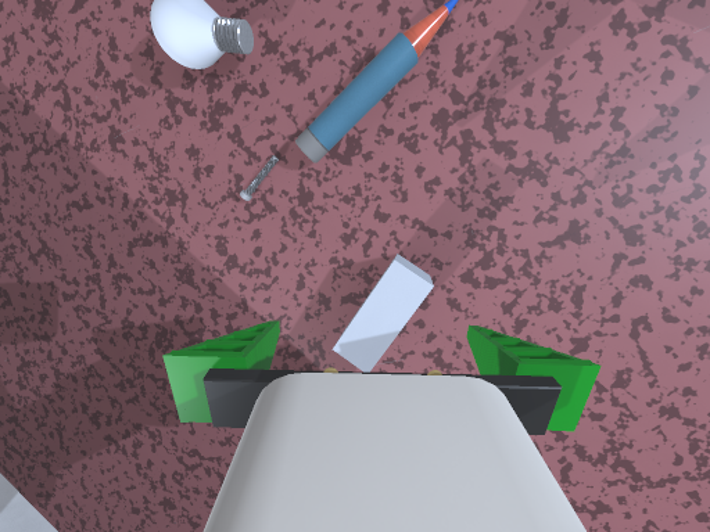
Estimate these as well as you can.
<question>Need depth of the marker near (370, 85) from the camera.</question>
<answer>About 0.164 m.</answer>
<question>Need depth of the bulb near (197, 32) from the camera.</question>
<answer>About 0.166 m.</answer>
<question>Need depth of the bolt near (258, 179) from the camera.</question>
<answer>About 0.198 m.</answer>
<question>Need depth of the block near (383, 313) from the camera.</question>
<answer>About 0.164 m.</answer>
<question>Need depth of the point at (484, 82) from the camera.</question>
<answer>About 0.169 m.</answer>
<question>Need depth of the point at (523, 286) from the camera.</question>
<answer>About 0.181 m.</answer>
